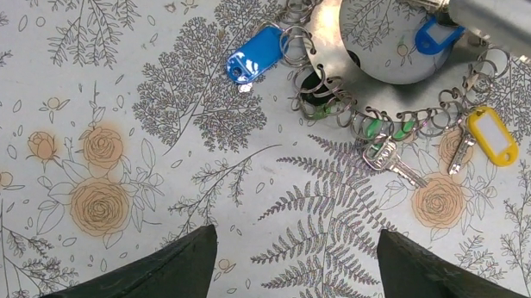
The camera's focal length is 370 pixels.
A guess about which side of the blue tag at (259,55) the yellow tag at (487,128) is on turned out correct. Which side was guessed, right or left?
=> right
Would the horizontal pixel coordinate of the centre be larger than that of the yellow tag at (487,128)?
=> no
